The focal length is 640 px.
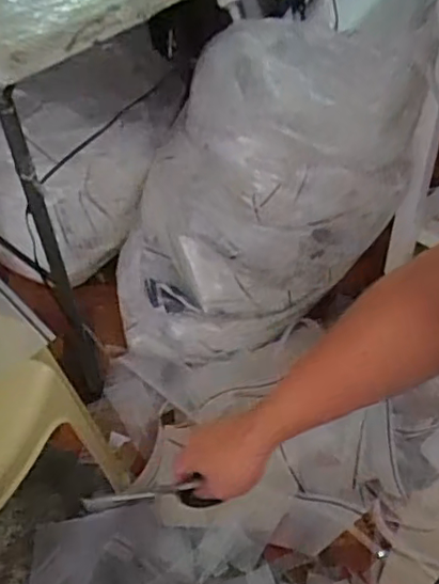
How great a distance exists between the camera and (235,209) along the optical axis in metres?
1.136

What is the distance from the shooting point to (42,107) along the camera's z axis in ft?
4.134

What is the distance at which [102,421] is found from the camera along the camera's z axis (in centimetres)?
129.4

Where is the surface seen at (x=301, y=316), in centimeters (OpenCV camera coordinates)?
(17.4, 5.4, 135.1)

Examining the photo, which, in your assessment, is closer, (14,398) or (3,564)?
(14,398)

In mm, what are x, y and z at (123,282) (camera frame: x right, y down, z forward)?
(-204, -17, 1388)

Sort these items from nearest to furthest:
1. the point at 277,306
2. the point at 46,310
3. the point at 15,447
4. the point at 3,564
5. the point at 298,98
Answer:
the point at 15,447
the point at 298,98
the point at 3,564
the point at 277,306
the point at 46,310

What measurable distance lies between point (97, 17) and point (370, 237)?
0.622 metres

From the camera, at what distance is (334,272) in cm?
125.1

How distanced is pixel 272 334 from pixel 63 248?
1.655 feet

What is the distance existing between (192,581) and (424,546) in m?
0.408

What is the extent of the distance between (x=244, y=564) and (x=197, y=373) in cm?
41.5

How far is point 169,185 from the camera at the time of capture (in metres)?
1.275

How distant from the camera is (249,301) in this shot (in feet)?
4.047

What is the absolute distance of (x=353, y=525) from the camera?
1.074 metres

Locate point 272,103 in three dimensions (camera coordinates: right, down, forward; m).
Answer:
(0.081, -0.281, 1.000)

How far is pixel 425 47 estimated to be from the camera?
0.981 meters

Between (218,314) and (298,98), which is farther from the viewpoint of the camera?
(218,314)

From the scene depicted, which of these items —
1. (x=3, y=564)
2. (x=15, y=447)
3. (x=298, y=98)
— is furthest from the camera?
(x=3, y=564)

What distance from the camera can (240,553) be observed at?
1091 mm

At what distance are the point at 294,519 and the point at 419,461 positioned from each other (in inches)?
10.37

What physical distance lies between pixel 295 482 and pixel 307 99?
0.664 metres

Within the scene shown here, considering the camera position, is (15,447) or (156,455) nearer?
(15,447)
